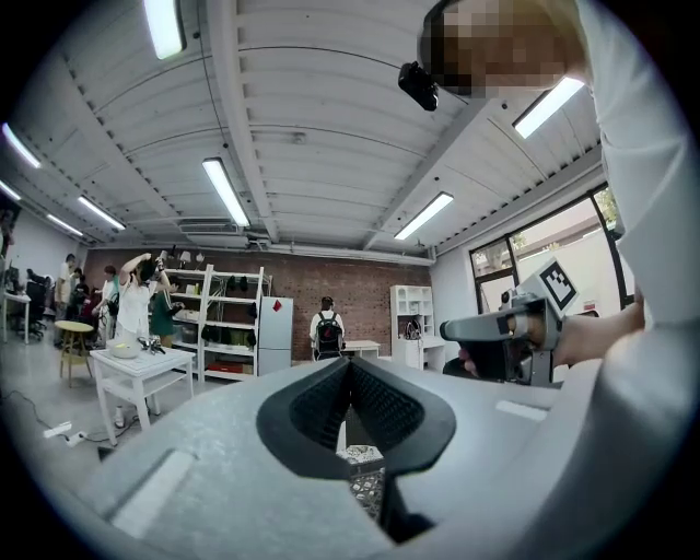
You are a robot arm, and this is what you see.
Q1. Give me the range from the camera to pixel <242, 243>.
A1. about 287.8 centimetres

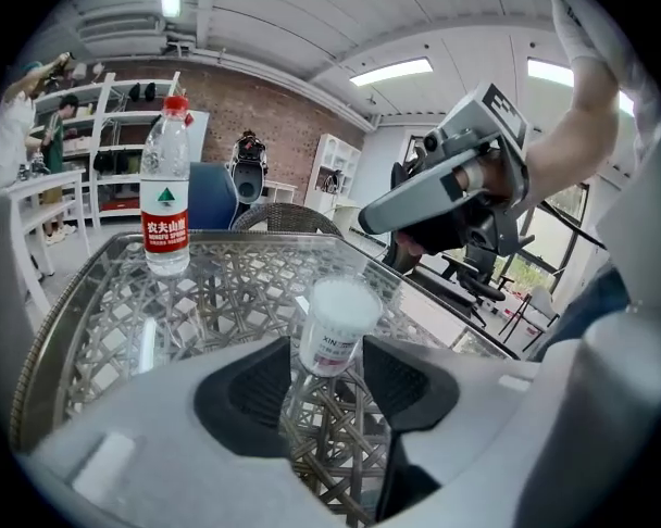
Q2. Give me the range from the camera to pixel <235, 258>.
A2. about 28.4 centimetres

